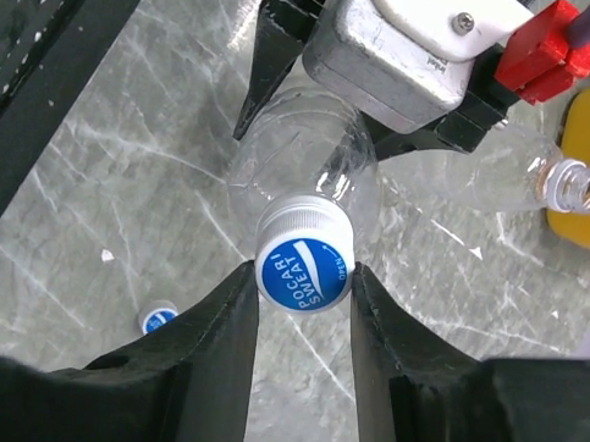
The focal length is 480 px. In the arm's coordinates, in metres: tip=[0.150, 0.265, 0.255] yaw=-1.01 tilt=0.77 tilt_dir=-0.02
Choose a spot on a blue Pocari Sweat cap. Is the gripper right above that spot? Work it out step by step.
Blue Pocari Sweat cap: pixel (304, 268)
Going straight down, the gripper lands at: (303, 275)
Error right in the image ≈ -0.005 m
Error up in the image ≈ 0.007 m
Image right, in the arm's axes = (cos(yaw), sin(yaw)) = (cos(-1.01), sin(-1.01)) = (0.532, -0.847)
Image up, in the arm's axes = (-sin(yaw), cos(yaw)) = (0.847, 0.532)
Move = error right · image right + error up · image up = -0.005 · (0.532, -0.847) + 0.007 · (0.847, 0.532) = (0.003, 0.008) m
Target = tip + move = (0.150, 0.265) + (0.003, 0.008) = (0.153, 0.273) m
Distance to move = √(0.003² + 0.008²) = 0.009 m
Lined up (within 0.02 m)? 0.009 < 0.02, so yes
